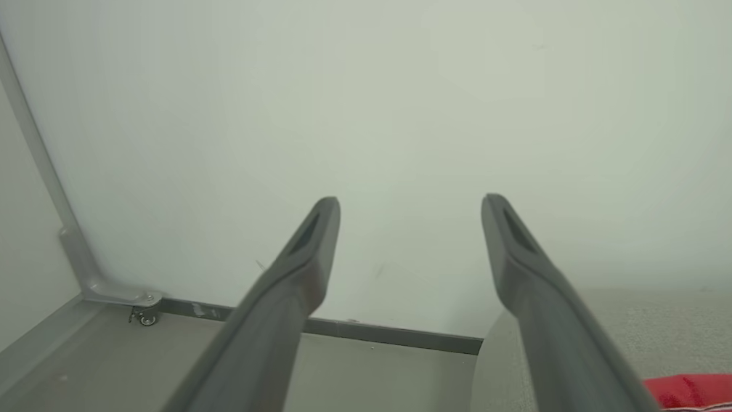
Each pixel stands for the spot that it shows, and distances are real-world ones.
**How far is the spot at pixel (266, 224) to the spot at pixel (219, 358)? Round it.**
71 centimetres or so.

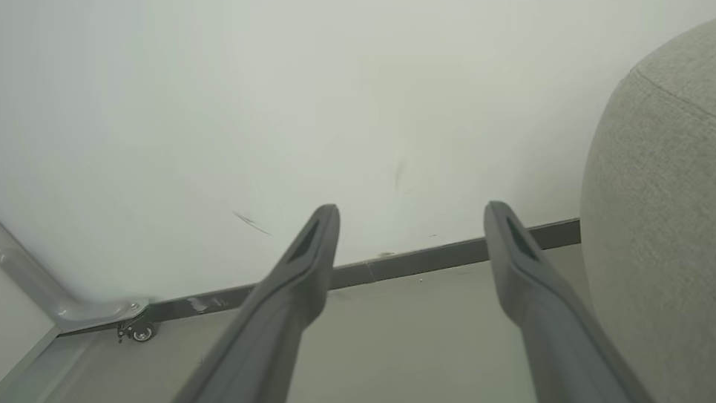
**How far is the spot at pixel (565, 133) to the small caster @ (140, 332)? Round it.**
83 centimetres or so.

